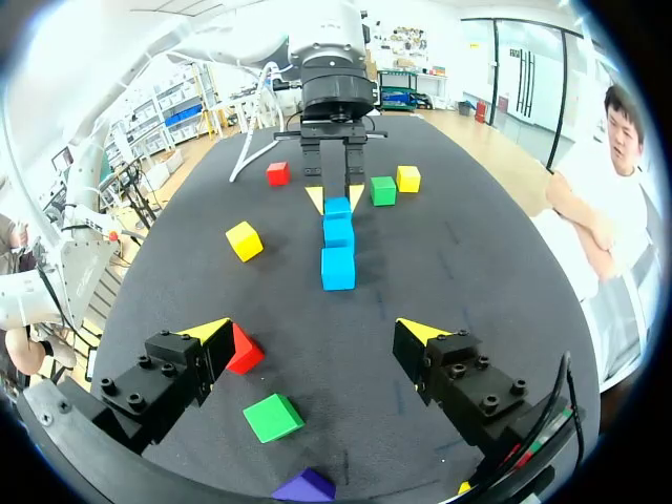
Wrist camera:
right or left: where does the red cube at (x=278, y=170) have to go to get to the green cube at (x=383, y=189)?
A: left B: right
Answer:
B
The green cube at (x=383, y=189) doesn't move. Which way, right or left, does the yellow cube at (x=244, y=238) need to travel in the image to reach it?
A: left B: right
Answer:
B
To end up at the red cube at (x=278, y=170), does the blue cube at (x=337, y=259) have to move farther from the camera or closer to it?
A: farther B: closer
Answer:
A
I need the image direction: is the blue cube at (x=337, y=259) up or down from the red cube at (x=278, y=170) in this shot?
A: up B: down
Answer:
B
